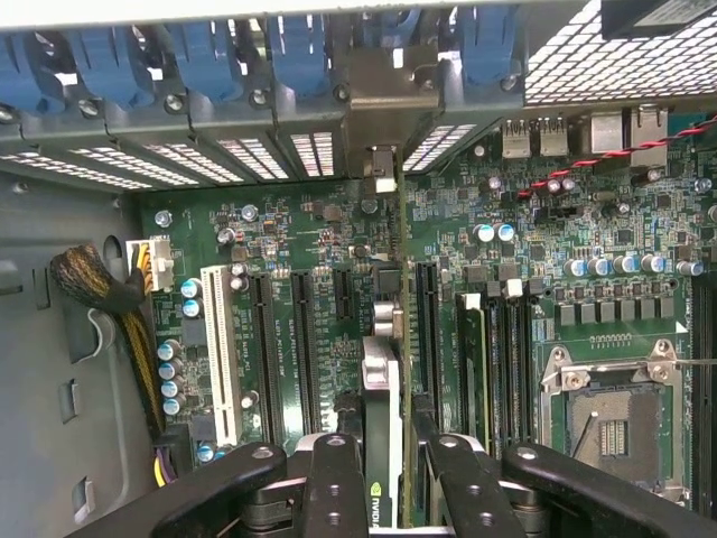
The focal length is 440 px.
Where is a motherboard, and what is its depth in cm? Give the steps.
Position in the image: (546, 307)
Edges: (152, 303), (695, 322)
Span in the image = sqrt((695 - 152)^2 + (322 - 303)^2) = 543 px
True span: about 27.9 cm
Depth = focal length * true span / span in the image = 440 * 27.9 / 543 = 22.6 cm
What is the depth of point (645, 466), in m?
0.232
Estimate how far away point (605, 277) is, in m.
0.224
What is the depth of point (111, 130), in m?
0.105
